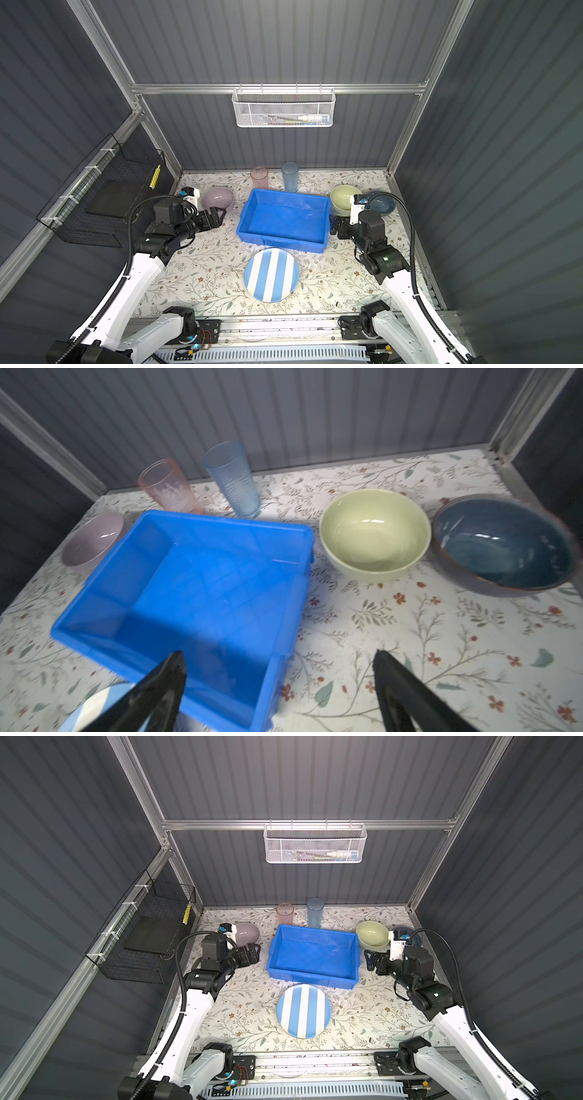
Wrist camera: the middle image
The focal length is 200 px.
How much farther forward along the tool axis is the bin at (220, 588) than the fingertips in inches? Write numbers in words.
ten inches
In order to align with the bin at (220, 588), should the arm translate left or right?
left
